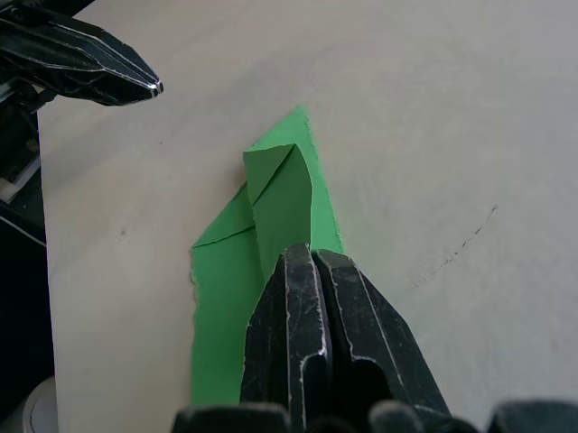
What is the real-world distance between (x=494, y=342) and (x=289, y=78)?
0.179 meters

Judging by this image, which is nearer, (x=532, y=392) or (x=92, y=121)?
(x=532, y=392)

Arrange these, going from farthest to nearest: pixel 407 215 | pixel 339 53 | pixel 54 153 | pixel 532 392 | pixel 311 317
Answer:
pixel 54 153, pixel 339 53, pixel 407 215, pixel 532 392, pixel 311 317

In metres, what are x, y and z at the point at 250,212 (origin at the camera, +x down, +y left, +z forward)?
(-0.001, 0.019, 0.172)

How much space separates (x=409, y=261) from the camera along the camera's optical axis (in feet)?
0.444

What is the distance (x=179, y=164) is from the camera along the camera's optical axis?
0.733ft

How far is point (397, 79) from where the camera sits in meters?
0.182

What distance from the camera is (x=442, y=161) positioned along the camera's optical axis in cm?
15.2

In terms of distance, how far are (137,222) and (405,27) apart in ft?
0.630

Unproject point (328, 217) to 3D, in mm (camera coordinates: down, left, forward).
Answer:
(2, -17, 156)

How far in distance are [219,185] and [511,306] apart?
147 millimetres

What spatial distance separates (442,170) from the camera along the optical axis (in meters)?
0.150

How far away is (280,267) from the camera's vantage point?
0.255 feet

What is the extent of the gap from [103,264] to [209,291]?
8.2cm

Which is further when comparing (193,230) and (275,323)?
(193,230)

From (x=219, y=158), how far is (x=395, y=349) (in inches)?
6.77

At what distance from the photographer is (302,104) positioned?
0.203 meters

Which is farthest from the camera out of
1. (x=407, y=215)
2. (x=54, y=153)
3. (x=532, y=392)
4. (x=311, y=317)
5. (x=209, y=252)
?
(x=54, y=153)

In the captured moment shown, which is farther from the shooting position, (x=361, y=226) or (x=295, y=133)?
(x=295, y=133)

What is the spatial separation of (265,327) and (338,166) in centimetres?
11.7

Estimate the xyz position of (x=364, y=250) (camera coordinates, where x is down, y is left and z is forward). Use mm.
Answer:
(15, -30, 143)

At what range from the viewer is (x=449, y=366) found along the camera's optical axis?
11.1 centimetres

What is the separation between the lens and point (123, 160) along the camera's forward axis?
251 mm
